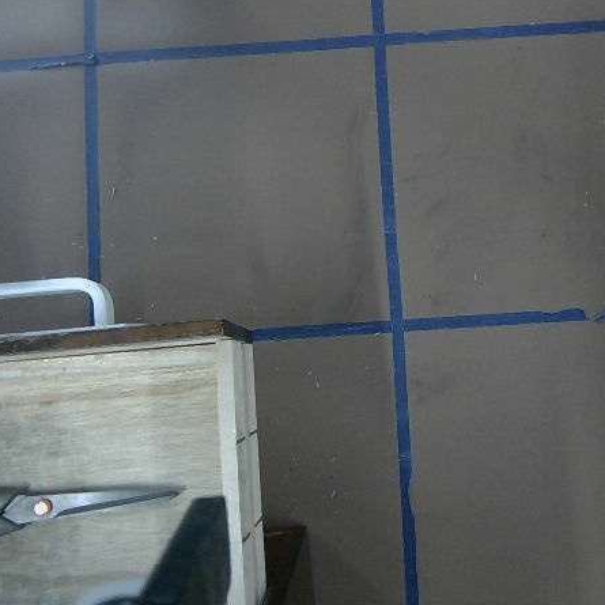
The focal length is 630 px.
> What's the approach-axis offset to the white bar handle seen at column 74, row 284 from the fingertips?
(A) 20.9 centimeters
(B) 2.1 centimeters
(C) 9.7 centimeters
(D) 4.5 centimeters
A
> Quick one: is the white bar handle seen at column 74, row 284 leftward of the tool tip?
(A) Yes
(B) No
A
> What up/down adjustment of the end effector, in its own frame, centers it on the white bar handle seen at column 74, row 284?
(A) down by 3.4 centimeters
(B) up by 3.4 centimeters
B
